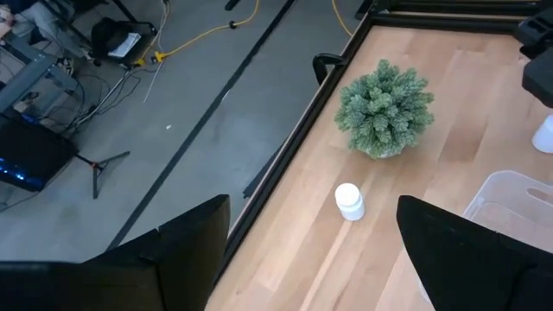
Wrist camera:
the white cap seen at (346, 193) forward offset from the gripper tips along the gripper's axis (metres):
0.28
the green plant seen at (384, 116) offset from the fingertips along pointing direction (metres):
0.31
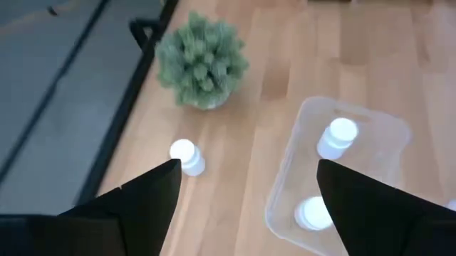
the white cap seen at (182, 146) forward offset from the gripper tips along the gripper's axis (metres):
0.20
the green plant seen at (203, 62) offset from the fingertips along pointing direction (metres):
0.24
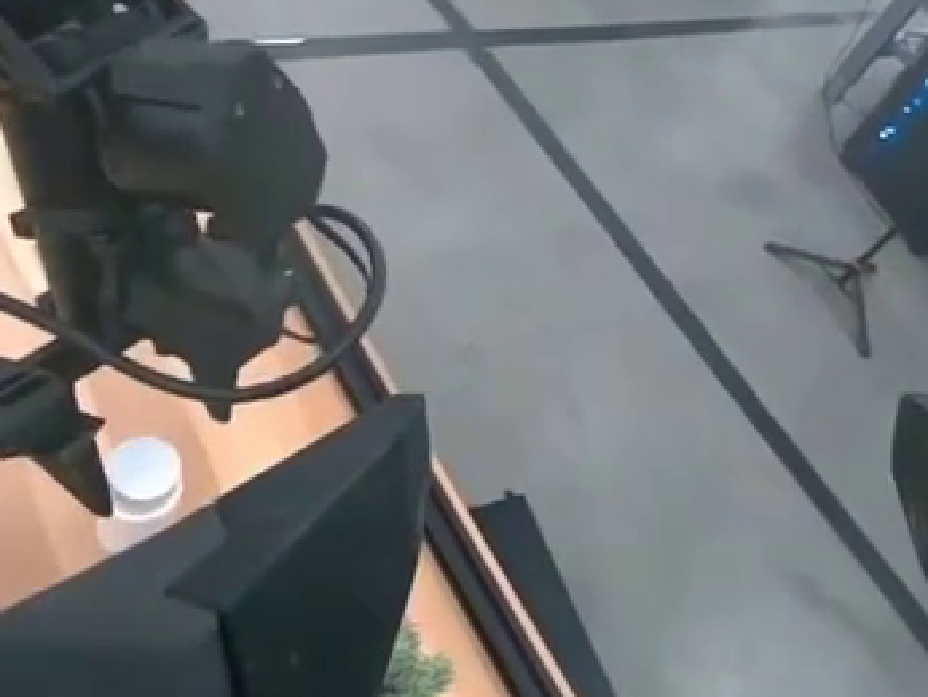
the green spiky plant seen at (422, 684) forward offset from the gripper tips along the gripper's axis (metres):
0.20
